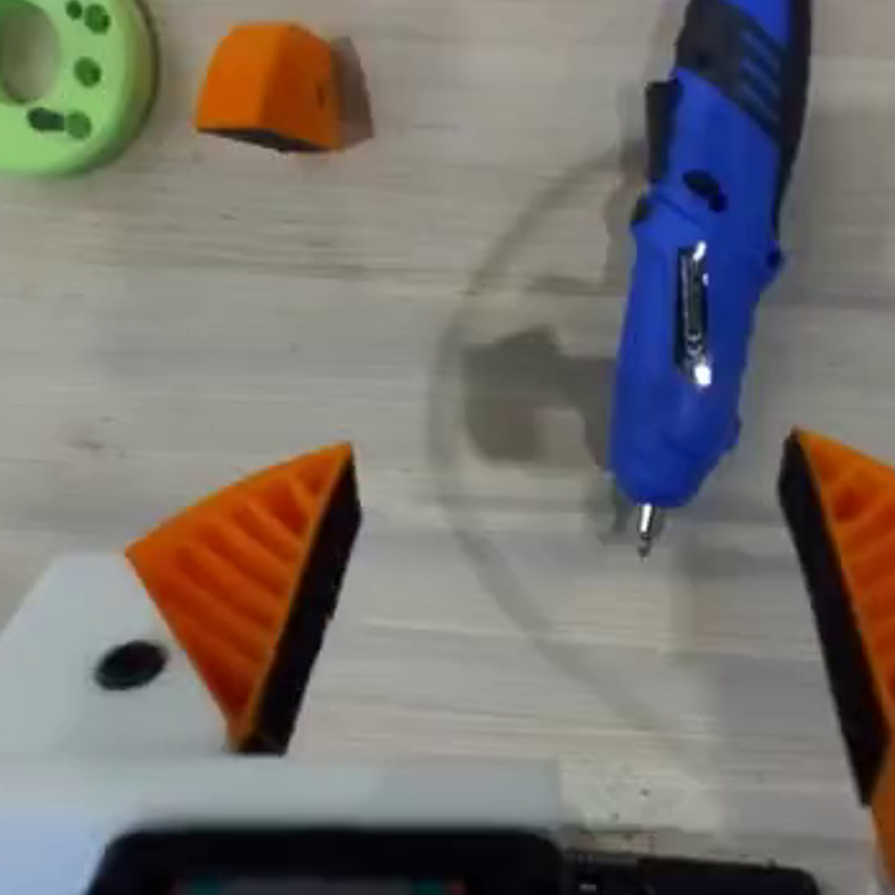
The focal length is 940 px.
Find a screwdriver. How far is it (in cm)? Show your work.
Pixel: (701, 231)
Edges: (632, 253), (779, 270)
Span in the image = sqrt((779 - 632)**2 + (270 - 253)**2) = 148 px
Physical span ~ 5.3 cm
Depth = focal length * physical span / span in the image = 940 * 5.3 / 148 = 33.7 cm
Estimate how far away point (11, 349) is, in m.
0.384
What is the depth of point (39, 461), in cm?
39.4
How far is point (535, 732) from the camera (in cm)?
40.4
